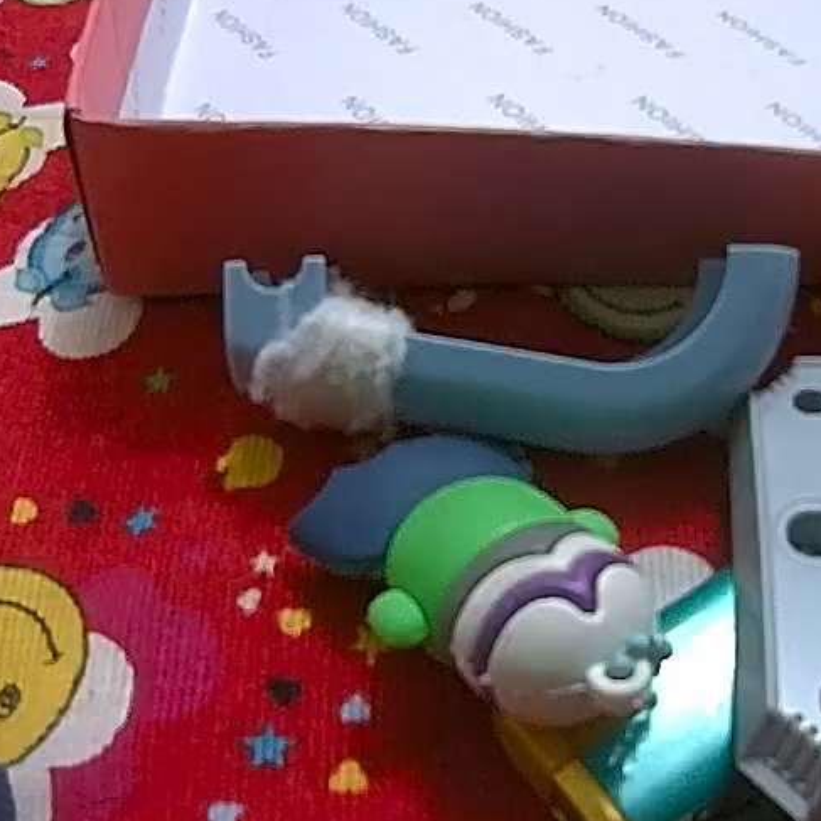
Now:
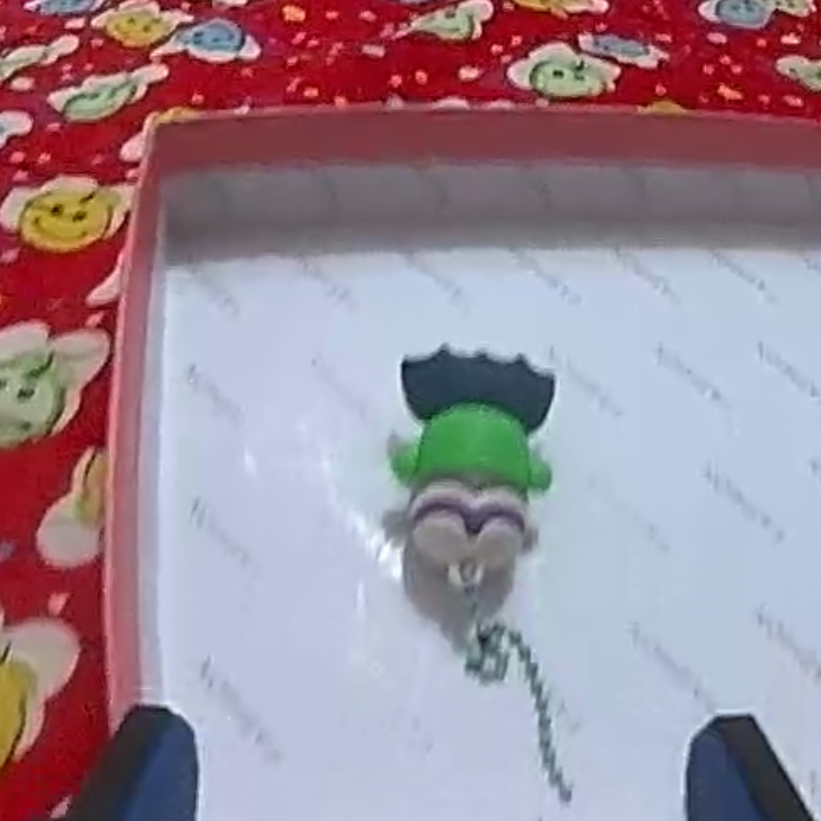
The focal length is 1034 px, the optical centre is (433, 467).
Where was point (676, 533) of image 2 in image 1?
[690, 48]
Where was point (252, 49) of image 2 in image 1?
out of view
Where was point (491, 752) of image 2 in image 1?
hidden
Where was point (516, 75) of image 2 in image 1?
out of view
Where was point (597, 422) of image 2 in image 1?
out of view
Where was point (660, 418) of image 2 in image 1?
out of view
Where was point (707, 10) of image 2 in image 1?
out of view
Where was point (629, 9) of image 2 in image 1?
out of view
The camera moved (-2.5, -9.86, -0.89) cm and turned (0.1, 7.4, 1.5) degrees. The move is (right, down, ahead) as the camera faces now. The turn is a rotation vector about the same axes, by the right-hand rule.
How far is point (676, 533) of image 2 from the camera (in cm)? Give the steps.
In image 1: (690, 48)
Lens distortion: too large to triangulate
Depth by eye: about 20.6 cm
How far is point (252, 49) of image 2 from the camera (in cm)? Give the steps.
In image 1: out of view, so can't triangulate
Depth by eye: about 35.0 cm
